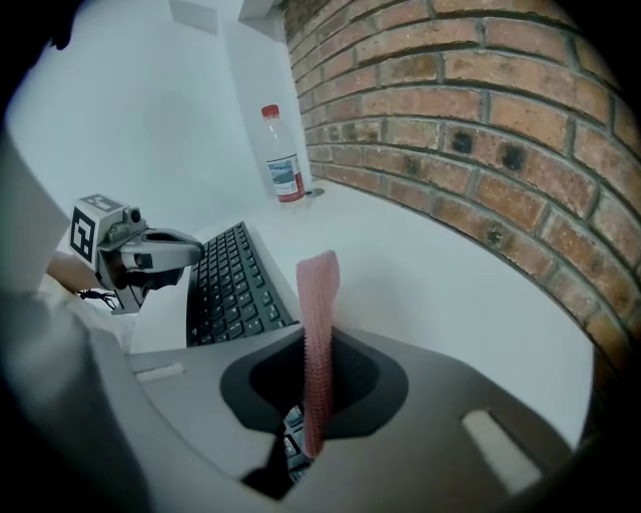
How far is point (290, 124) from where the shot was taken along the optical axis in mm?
447

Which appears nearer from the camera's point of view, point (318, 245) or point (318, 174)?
point (318, 245)

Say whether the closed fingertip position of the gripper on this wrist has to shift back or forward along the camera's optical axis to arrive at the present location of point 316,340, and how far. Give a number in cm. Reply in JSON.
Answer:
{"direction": "back", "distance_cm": 3.2}

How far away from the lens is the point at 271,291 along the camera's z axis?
15.9 cm

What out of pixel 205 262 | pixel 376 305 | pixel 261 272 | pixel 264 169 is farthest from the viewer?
pixel 264 169

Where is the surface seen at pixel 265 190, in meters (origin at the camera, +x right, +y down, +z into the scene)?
(-0.218, -0.240, 0.552)

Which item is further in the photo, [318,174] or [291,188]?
[318,174]

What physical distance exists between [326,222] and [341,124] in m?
0.276

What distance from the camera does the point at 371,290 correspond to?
173 millimetres

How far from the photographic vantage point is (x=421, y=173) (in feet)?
0.760

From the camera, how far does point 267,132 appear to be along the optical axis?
0.765 feet

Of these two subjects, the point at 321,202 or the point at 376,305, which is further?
the point at 321,202

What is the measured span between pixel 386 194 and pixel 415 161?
105mm

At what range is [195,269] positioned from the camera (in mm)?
217

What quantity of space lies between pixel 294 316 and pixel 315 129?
0.528 metres

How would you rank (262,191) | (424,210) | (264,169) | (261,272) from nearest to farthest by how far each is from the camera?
(261,272), (424,210), (264,169), (262,191)

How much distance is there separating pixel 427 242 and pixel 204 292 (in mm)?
339

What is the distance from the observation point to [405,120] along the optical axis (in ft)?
0.652

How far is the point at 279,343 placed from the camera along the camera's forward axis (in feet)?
0.249

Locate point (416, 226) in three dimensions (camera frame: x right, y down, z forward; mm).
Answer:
(172, -45, 247)

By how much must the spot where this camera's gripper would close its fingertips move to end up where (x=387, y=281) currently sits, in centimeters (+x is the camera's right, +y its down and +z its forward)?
(8.9, -1.6, 7.1)

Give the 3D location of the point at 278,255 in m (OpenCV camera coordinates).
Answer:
(-0.070, 0.007, 0.243)

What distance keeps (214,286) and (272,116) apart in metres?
0.302

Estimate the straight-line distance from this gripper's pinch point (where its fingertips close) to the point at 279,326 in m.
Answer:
0.038

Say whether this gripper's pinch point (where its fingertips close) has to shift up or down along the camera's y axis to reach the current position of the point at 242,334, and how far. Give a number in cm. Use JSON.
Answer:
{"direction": "down", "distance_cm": 2.6}

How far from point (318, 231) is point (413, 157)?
0.228 meters

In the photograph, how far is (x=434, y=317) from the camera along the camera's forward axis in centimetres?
13.3
